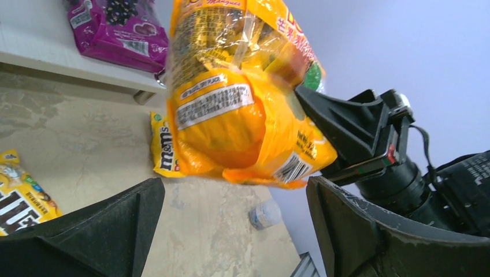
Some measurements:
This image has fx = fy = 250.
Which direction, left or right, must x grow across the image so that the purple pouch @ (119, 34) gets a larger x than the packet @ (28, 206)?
right

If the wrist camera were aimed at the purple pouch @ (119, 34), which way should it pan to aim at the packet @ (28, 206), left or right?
left

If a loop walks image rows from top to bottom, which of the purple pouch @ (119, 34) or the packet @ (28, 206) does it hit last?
the packet

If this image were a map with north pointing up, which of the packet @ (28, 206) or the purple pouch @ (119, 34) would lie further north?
the purple pouch

